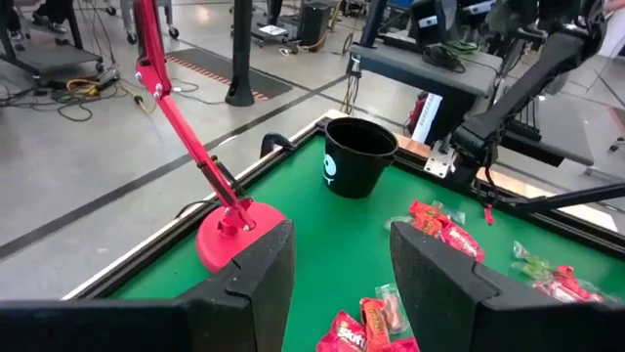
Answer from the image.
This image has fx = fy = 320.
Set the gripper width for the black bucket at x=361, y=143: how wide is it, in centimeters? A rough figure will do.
12 cm
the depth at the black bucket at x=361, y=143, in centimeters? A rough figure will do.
69 cm
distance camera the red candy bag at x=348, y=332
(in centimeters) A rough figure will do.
40 cm
